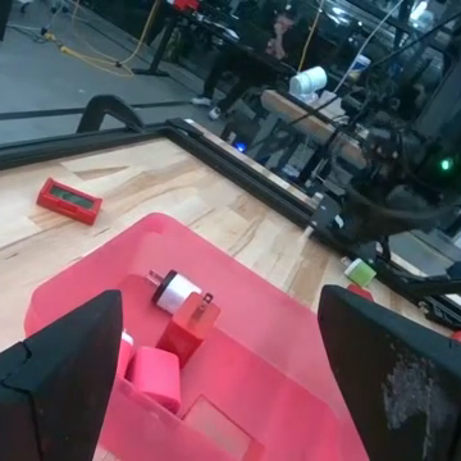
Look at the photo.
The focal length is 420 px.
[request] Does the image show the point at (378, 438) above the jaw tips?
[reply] No.
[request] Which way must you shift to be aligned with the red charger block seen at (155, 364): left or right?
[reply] Left.
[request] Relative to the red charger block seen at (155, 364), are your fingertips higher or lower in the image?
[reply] Higher.
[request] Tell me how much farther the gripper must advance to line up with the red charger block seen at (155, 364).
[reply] 13.6 cm.
